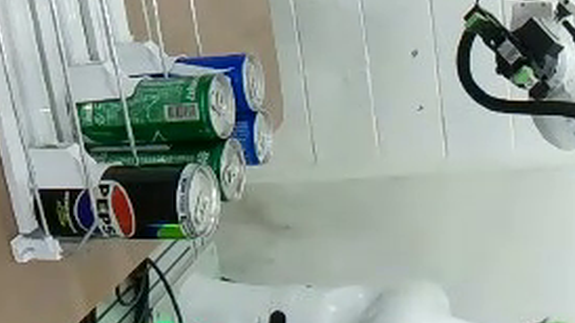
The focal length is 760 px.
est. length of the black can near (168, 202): 13.8 centimeters
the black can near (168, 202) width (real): 5.2 centimeters
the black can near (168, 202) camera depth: 52.3 centimeters
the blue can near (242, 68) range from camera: 64.6 centimeters
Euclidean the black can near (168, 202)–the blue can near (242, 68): 16.8 centimeters
